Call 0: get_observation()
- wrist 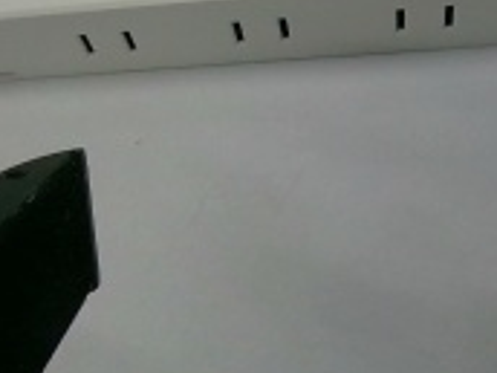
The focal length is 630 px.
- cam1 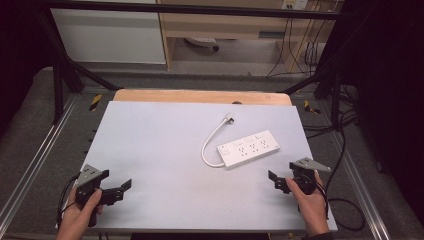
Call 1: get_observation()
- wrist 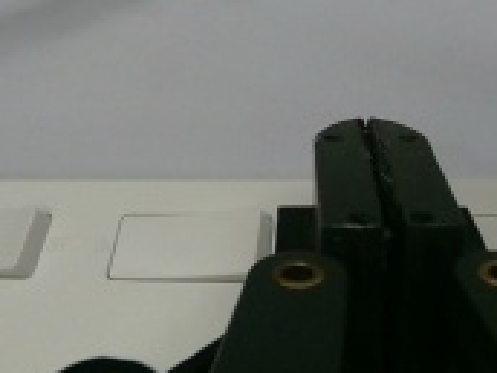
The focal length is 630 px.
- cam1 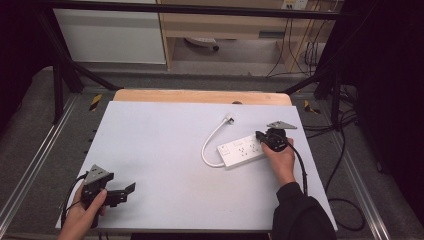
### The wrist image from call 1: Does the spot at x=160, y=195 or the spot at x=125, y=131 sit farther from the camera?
the spot at x=125, y=131

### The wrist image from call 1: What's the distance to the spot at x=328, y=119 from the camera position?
approx. 0.164 m

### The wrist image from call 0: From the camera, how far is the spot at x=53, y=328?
approx. 0.085 m

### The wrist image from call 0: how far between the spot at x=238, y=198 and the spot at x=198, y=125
approx. 0.027 m

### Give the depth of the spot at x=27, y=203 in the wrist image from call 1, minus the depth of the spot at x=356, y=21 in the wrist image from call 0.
-0.030 m

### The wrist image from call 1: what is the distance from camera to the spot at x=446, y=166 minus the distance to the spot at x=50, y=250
approx. 0.025 m

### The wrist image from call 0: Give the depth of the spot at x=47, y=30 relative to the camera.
approx. 0.177 m

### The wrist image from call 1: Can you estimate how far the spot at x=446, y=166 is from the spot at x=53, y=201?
approx. 0.089 m

